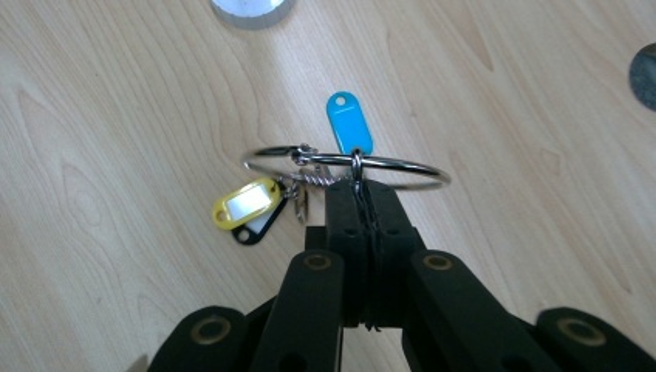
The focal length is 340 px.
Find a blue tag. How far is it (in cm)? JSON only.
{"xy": [350, 124], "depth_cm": 21.7}
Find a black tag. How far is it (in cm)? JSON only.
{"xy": [259, 227], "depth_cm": 21.6}
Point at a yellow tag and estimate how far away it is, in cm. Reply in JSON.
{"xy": [246, 203], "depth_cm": 21.2}
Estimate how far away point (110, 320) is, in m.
0.212
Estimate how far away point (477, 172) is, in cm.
22.5
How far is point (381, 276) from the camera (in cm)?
8.1
